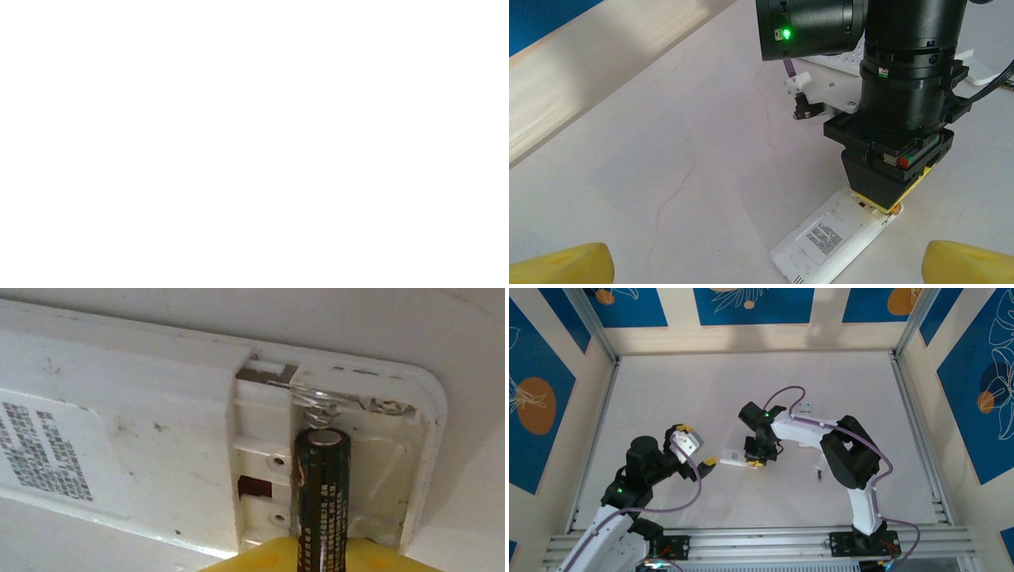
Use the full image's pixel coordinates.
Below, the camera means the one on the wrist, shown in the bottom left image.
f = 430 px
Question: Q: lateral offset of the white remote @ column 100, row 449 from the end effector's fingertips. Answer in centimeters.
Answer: left 4.5 centimetres

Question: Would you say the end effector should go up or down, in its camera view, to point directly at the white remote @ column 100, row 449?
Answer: up

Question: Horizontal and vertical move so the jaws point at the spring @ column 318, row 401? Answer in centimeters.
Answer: left 0.1 centimetres, then up 4.0 centimetres

